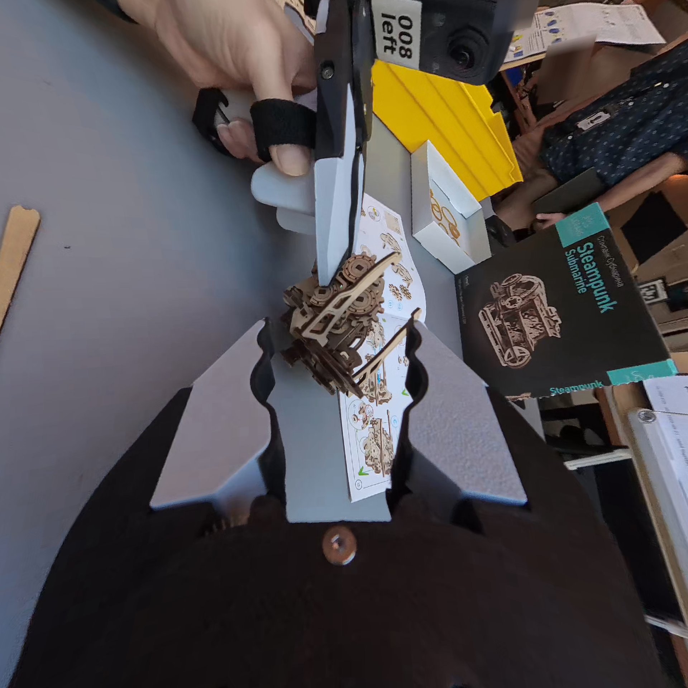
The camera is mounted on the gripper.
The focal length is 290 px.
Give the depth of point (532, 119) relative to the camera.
2841 mm

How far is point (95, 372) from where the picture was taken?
128 mm

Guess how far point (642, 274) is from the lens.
3676 mm

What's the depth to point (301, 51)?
161 mm

